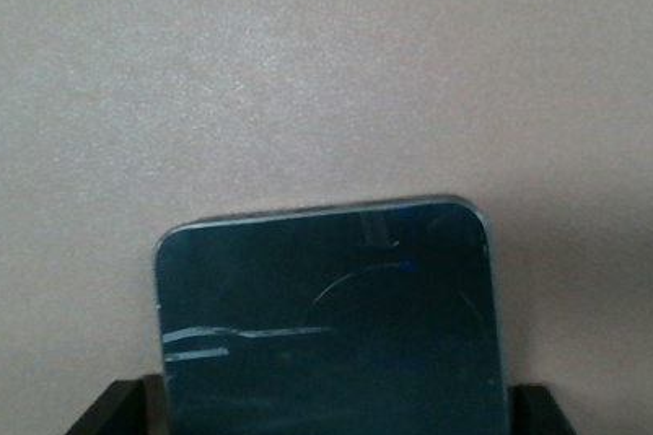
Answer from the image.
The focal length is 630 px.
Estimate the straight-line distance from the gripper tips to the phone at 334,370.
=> My estimate: 3.2 centimeters.
